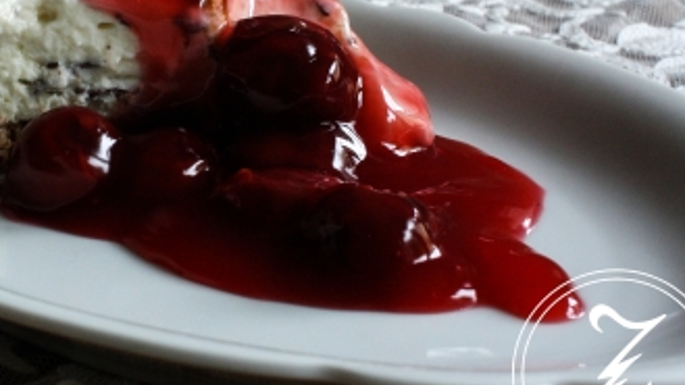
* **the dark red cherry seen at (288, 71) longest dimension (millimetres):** 24
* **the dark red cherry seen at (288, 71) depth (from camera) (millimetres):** 311
